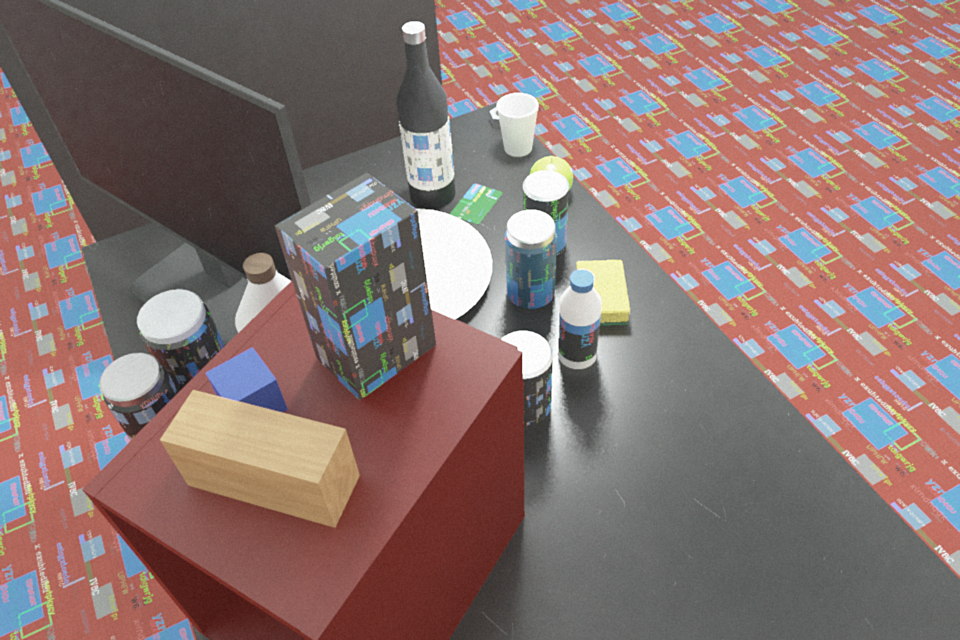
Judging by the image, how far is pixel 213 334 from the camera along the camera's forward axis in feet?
3.52

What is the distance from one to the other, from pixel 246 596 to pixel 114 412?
442 millimetres

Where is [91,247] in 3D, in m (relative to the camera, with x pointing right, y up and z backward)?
(-0.624, 0.116, -1.335)

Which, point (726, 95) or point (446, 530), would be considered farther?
point (726, 95)

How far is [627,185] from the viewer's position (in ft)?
7.80

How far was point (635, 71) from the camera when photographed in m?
2.75

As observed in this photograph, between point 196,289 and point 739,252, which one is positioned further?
point 739,252

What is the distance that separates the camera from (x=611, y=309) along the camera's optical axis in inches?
45.61

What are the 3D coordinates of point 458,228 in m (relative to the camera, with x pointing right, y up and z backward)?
(-0.034, 0.143, -1.300)

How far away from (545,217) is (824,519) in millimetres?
513

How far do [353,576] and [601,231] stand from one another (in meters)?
0.81

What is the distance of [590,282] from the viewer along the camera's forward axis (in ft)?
3.37

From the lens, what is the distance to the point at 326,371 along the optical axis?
0.75 meters

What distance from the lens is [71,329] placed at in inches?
83.25

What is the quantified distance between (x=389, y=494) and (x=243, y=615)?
1.190 ft

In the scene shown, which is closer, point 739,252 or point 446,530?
point 446,530

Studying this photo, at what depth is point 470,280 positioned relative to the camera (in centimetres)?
123.2
